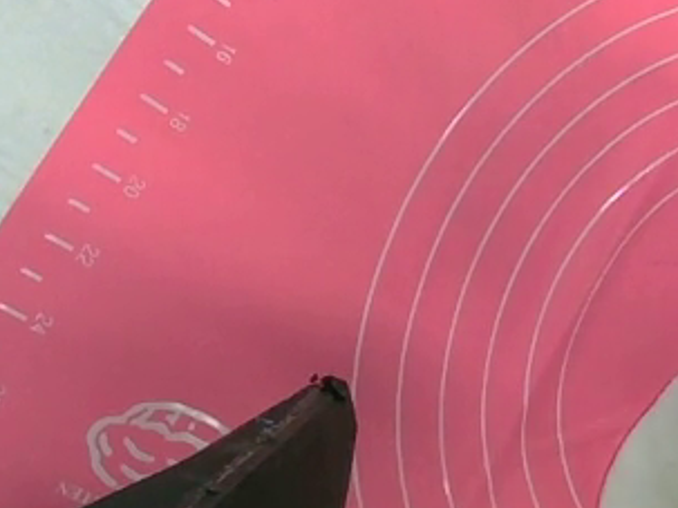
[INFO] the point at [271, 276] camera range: 26 cm.
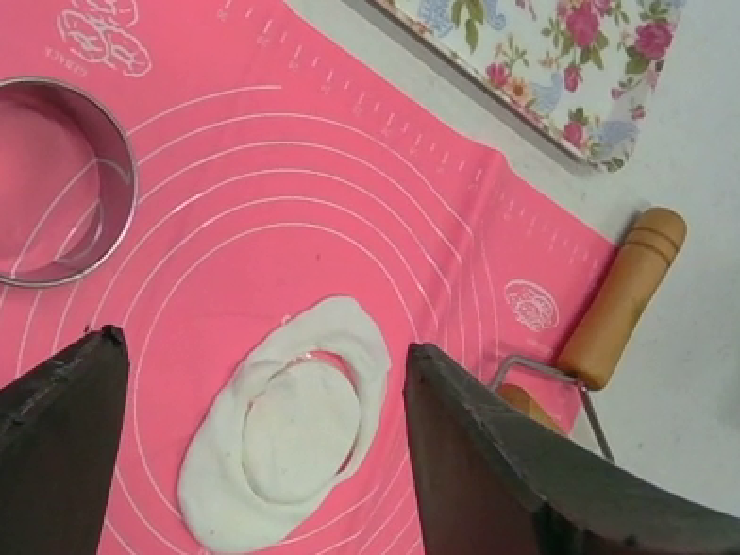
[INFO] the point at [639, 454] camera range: 53 cm.
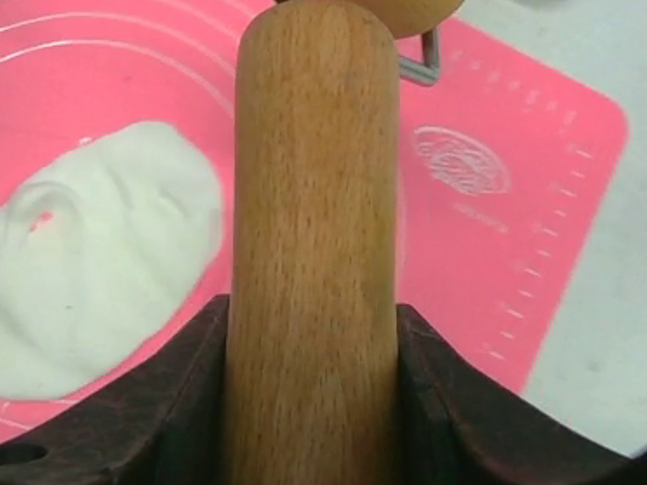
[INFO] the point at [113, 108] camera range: 31 cm.
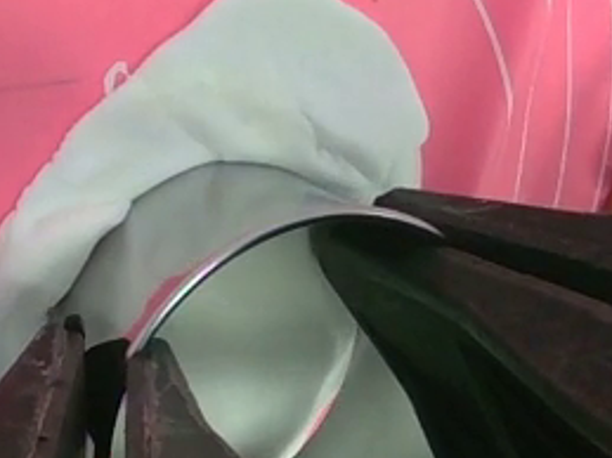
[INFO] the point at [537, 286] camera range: 14 cm.
